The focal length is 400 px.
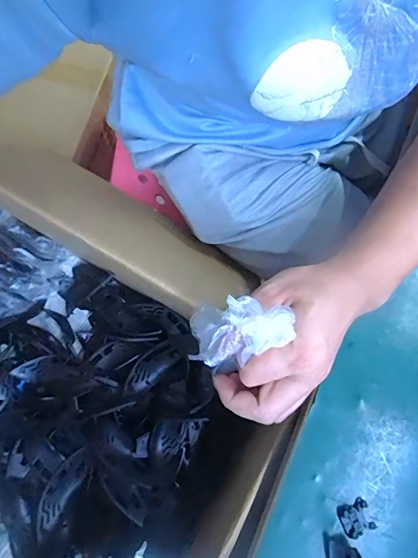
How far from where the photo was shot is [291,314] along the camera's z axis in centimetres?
26.6

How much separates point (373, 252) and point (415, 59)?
143mm

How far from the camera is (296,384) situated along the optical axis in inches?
11.21

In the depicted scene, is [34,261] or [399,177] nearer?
[399,177]

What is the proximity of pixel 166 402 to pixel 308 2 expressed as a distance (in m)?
0.397

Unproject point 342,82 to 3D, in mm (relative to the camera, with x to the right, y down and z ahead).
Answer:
(105, -154, 309)

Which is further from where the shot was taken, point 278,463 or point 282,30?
point 278,463

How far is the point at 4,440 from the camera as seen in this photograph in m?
0.460

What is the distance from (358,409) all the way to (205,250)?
25.3 centimetres

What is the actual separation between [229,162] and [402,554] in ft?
1.264

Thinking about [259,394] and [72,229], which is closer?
[259,394]

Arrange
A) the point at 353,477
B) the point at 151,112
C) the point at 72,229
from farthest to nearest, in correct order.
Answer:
the point at 151,112 > the point at 72,229 > the point at 353,477

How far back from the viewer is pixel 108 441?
446 mm

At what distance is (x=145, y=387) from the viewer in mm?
464

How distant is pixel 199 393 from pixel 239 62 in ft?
1.088

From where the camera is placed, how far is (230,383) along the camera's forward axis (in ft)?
1.015

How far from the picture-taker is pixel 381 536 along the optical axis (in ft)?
1.012

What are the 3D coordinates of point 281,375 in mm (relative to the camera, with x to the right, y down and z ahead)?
(52, 69, 284)

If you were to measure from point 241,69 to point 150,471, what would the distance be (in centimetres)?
40.1

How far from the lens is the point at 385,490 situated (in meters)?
0.317

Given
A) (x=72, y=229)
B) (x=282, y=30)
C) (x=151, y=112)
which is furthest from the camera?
(x=151, y=112)

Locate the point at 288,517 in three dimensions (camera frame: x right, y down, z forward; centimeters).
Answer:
(6.4, 19.2, 31.9)

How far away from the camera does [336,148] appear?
464 mm
